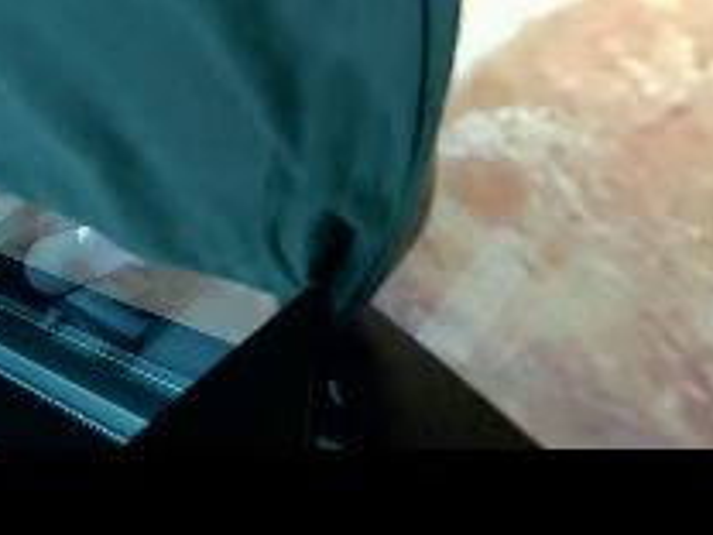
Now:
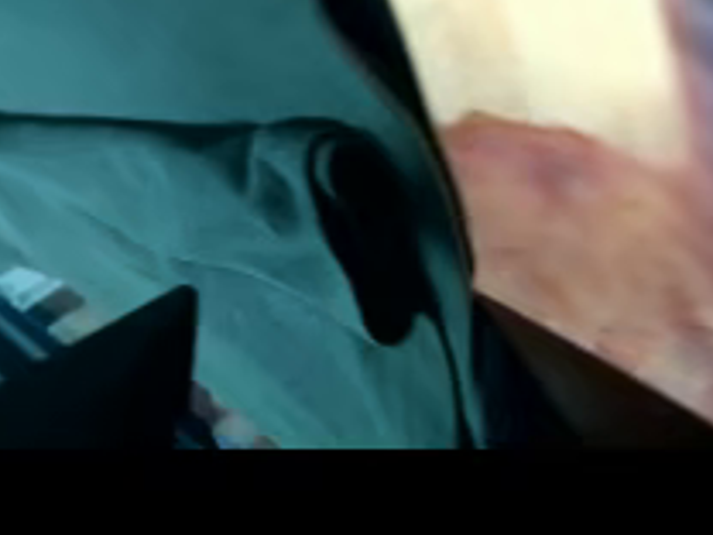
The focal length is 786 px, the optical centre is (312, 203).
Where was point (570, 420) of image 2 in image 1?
on the gripper
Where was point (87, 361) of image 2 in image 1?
on the gripper
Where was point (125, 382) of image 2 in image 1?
on the gripper
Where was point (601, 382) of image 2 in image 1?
on the gripper
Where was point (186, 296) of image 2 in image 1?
on the gripper
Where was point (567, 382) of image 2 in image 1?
on the gripper
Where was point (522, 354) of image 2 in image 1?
on the gripper
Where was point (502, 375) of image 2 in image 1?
on the gripper
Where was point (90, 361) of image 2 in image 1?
on the gripper
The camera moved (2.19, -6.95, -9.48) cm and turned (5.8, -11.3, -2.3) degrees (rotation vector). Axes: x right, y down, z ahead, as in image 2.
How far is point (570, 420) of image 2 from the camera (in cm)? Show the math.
Match in image 1: it moves with the camera, so can't triangulate
Depth ≈ 11.3 cm
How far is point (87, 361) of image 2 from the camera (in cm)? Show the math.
Match in image 1: it moves with the camera, so can't triangulate
Depth ≈ 12.4 cm
